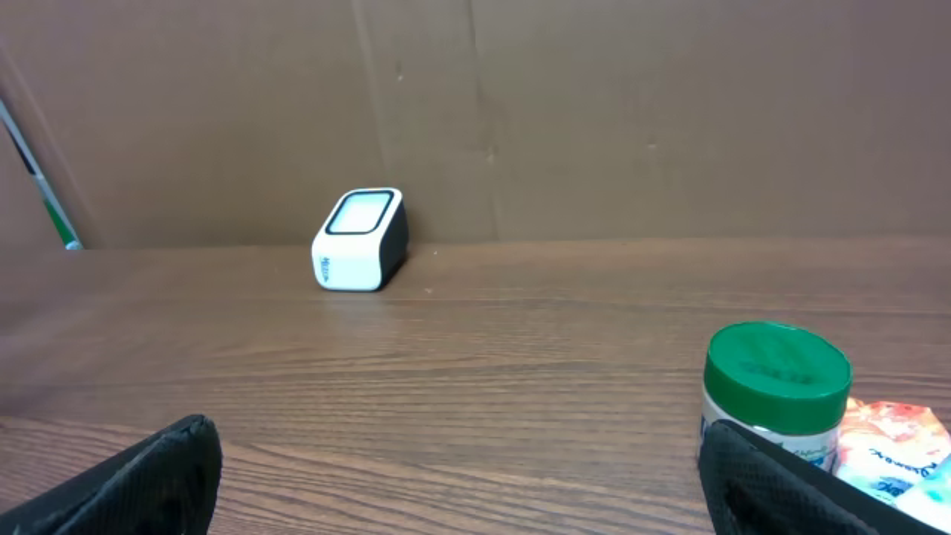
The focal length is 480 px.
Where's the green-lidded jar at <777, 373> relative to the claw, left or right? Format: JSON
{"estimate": "right"}
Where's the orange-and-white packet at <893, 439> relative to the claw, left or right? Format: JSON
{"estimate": "right"}
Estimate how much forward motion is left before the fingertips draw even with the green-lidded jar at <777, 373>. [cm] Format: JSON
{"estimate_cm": 12.8}
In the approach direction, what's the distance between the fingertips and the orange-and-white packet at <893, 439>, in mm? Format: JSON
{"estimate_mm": 126}
